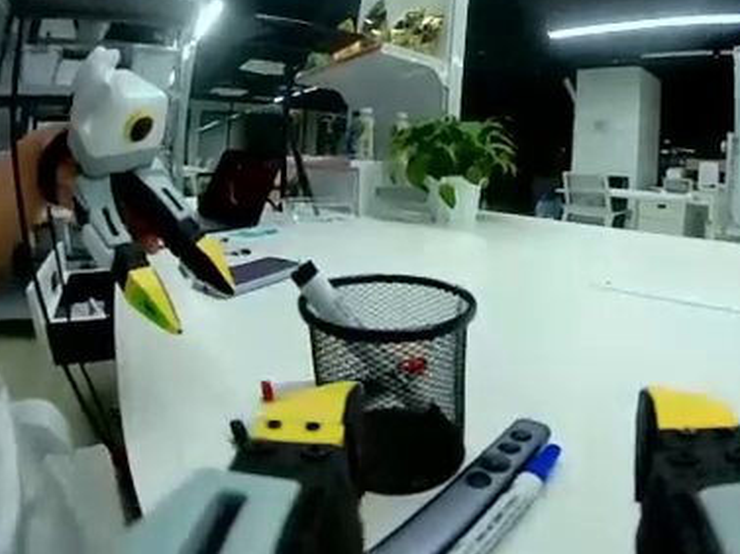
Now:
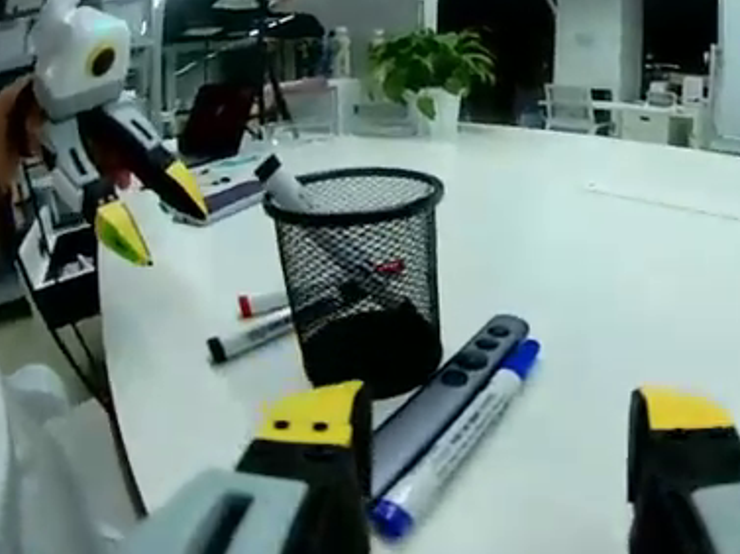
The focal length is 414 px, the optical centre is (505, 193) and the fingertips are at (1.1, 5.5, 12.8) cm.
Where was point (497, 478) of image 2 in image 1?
out of view
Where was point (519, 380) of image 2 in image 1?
[540, 482]
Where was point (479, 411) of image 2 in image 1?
[503, 512]
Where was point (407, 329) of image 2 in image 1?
[434, 432]
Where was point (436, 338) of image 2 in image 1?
[459, 439]
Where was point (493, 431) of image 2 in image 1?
[515, 531]
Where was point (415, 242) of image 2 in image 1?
[447, 356]
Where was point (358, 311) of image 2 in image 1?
[381, 407]
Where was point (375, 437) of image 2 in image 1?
[400, 528]
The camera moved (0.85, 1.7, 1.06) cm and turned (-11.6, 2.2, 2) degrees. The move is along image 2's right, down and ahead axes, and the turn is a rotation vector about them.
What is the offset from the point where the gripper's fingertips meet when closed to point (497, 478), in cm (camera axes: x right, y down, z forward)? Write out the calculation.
In image 1: out of view, so can't triangulate
Depth by eye ~ 13.8 cm
Right of the camera ~ -0.3 cm
Down from the camera ~ 11.5 cm
Offset = (right, down, depth) - fingertips = (-0.3, 11.5, 13.8) - (1.1, 5.5, 12.8) = (-1.4, 6.0, 1.0) cm
Between the fingers? no
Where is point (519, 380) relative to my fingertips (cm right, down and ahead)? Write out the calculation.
In image 1: (540, 482)
Lens distortion: too large to triangulate
Depth by eye ~ 18.8 cm
Right of the camera ~ 0.7 cm
Down from the camera ~ 9.1 cm
Offset = (right, down, depth) - fingertips = (0.7, 9.1, 18.8) - (1.1, 5.5, 12.8) = (-0.4, 3.6, 6.0) cm
Between the fingers? no
